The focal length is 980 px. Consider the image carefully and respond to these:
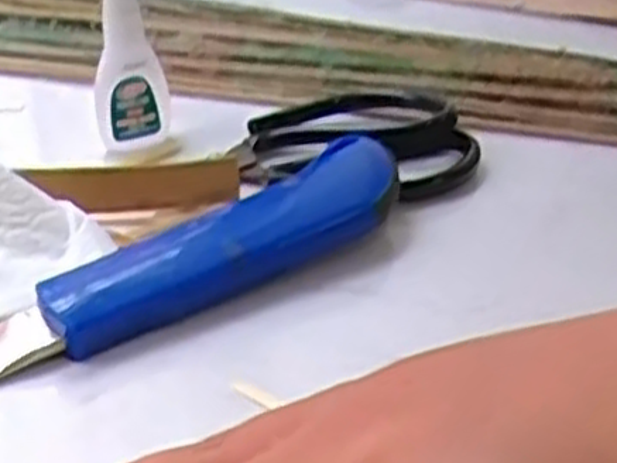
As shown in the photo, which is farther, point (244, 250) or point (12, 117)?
point (12, 117)

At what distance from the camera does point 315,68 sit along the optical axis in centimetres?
45.6

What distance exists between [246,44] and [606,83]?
0.549ft

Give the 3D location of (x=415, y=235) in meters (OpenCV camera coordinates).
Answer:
(0.038, 0.001, 0.350)

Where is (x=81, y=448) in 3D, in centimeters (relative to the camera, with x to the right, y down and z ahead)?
(-6.1, 5.8, 26.1)

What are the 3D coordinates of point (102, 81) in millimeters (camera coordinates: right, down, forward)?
(-83, -61, 399)

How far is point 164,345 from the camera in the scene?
29.7 cm

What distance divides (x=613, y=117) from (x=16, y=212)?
25.1 centimetres

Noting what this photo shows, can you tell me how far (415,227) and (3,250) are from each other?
0.14 m

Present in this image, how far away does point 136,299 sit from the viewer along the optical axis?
0.30 m

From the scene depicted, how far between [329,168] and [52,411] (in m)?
0.13

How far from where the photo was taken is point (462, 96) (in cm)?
43.5

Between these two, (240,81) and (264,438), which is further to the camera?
(240,81)

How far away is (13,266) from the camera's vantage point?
31.9cm

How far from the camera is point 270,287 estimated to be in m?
0.32

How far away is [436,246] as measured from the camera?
34.7 centimetres

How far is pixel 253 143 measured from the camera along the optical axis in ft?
1.33

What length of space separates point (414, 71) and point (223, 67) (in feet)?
0.30

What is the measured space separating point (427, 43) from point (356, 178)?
133 mm

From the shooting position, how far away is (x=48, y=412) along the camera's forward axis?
0.27 m

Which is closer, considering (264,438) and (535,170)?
(264,438)

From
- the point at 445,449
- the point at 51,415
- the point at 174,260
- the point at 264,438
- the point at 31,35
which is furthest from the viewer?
the point at 31,35

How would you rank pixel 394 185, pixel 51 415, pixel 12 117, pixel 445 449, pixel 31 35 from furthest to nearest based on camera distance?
pixel 31 35
pixel 12 117
pixel 394 185
pixel 51 415
pixel 445 449
